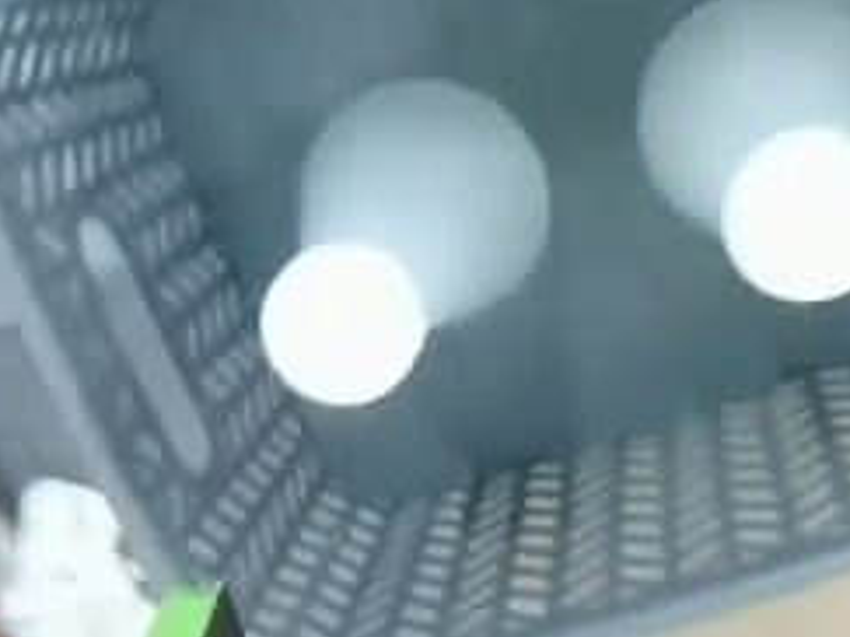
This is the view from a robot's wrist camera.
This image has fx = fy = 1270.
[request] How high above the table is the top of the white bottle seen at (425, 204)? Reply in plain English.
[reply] Its top is 0.149 metres up.
